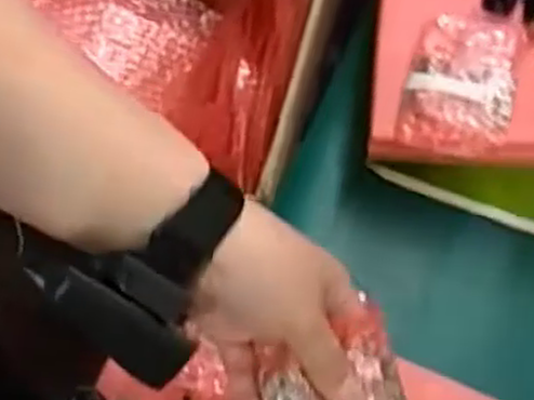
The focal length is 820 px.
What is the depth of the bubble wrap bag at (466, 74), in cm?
54.7
